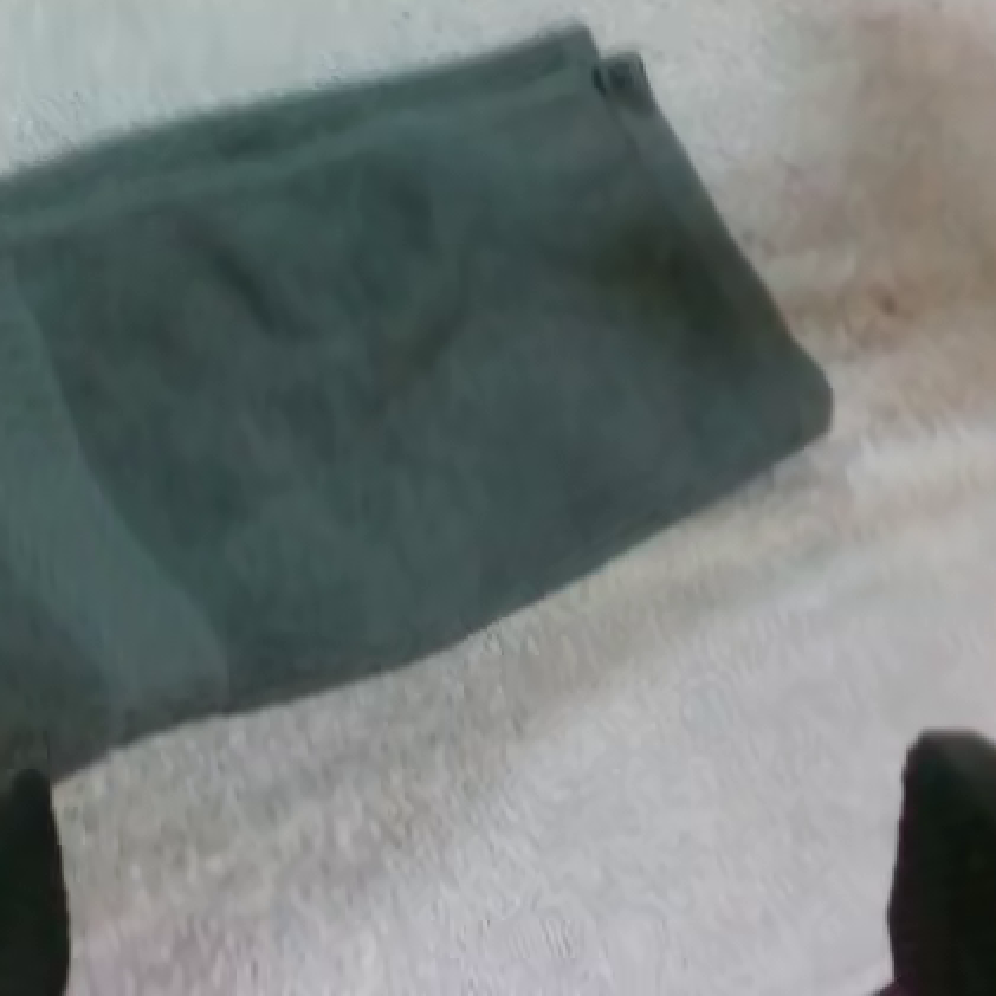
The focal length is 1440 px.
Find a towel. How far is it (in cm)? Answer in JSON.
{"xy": [249, 431], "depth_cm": 36.0}
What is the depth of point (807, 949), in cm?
40.9
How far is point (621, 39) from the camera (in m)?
0.461
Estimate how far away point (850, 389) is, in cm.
47.5
